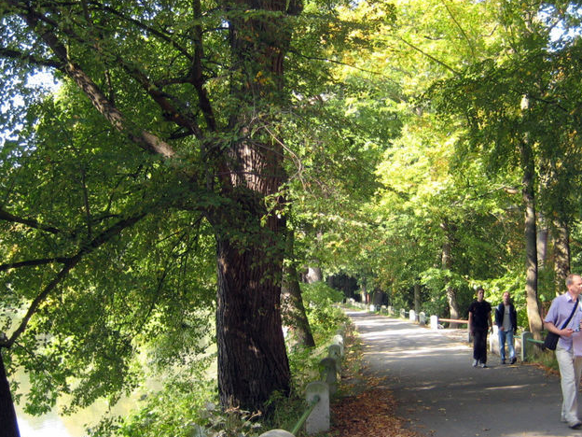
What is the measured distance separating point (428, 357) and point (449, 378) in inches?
203

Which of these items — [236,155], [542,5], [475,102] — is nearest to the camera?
[236,155]

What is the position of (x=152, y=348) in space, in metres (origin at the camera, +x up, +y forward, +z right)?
(-2.96, 16.14, -3.15)

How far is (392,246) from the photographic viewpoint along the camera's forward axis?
3083cm

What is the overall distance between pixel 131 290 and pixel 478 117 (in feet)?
25.7

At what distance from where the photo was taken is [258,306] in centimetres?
1042

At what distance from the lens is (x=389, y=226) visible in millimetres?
31191

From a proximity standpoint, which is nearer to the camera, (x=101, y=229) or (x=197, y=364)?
(x=101, y=229)

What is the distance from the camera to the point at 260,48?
393 inches

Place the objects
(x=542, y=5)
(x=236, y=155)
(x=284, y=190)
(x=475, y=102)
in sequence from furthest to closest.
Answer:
(x=542, y=5) → (x=475, y=102) → (x=236, y=155) → (x=284, y=190)

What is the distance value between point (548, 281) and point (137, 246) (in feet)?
62.8

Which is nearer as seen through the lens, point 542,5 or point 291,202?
point 291,202

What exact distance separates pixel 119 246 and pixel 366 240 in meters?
3.20

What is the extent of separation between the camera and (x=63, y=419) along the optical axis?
2302 cm

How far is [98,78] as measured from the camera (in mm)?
11710

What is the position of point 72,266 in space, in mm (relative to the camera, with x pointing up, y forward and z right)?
(-607, 8978, -2760)

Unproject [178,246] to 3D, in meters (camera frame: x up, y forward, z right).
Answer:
(-0.48, 12.26, -1.94)

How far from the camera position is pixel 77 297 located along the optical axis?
34.9 feet

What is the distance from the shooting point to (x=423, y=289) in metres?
49.4

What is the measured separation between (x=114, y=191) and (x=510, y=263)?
29.5m

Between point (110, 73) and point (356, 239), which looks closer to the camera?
point (356, 239)

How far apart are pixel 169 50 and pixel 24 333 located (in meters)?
5.66

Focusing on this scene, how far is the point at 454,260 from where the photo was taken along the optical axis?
38.6 meters
